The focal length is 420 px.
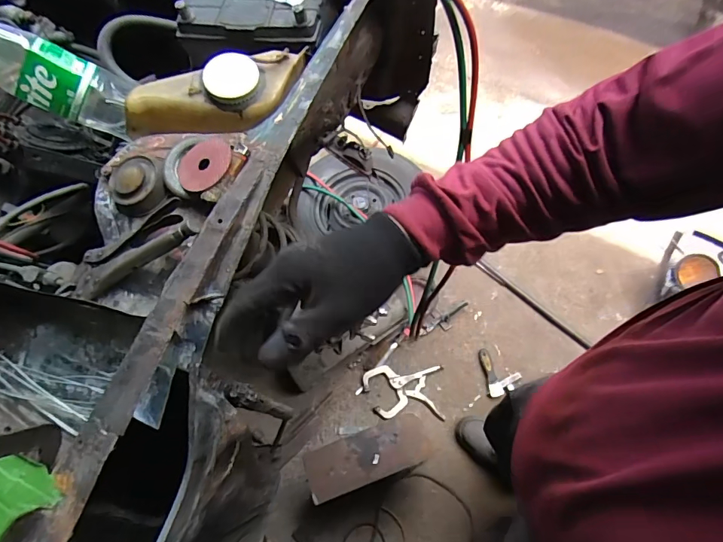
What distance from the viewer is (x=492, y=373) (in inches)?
54.68

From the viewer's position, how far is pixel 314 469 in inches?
42.60

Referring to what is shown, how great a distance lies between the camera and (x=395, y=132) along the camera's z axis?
3.618 feet

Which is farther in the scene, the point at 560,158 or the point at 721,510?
the point at 560,158

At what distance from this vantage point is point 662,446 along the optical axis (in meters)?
0.263

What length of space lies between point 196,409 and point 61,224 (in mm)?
517

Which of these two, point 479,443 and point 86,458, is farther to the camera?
point 479,443

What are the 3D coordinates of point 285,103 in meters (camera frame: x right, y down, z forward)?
(-0.096, -0.211, 0.537)

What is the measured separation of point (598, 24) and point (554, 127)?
2480 millimetres

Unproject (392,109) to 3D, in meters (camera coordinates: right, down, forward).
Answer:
(0.081, -0.413, 1.080)

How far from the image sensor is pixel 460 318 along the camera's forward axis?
4.853 feet

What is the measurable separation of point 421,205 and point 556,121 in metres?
0.135

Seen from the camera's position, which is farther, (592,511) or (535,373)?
(535,373)

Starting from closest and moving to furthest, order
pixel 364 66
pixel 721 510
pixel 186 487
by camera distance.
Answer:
pixel 721 510 < pixel 186 487 < pixel 364 66

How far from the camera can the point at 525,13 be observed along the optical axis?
86.94 inches

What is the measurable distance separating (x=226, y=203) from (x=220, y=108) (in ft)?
0.505

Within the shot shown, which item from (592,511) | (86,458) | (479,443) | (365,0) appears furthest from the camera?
(479,443)

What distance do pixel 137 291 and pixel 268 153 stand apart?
22.3 centimetres

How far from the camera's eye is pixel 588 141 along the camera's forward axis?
1.086 ft

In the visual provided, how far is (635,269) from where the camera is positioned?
59.78 inches

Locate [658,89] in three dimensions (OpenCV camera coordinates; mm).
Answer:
(221, -135, 305)

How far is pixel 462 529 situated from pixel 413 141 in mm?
1568

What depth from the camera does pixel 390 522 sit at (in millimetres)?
1227
